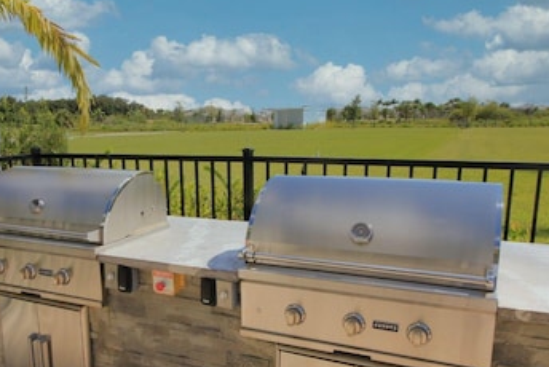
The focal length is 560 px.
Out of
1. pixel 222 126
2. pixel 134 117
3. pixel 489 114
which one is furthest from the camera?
pixel 489 114

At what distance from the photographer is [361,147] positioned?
2731 centimetres

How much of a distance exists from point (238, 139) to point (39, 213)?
2501 centimetres

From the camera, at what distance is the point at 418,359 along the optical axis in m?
1.84

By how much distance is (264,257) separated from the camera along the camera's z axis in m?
2.00

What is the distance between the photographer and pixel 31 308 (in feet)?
8.73

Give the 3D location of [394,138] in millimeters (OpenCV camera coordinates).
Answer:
(7340, -2709, 35711)

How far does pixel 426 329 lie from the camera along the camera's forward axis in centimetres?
179

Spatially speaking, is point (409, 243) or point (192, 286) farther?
point (192, 286)

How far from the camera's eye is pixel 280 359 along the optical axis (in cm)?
213

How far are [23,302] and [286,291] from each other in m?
1.49

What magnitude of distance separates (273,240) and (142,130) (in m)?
24.3

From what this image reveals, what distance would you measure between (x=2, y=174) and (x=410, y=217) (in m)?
2.02

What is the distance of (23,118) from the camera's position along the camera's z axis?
11.3 meters

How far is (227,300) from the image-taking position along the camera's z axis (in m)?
2.14

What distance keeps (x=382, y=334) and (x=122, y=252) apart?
1139 mm

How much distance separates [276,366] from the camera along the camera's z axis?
2.15 metres

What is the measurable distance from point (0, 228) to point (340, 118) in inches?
1237

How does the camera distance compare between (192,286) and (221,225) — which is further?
(221,225)

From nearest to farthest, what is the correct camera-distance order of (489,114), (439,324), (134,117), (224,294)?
1. (439,324)
2. (224,294)
3. (134,117)
4. (489,114)

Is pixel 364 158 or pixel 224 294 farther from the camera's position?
pixel 364 158

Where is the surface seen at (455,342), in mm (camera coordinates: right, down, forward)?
(570, 504, 1783)

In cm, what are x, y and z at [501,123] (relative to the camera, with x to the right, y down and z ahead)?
(1441, -369, 3764)
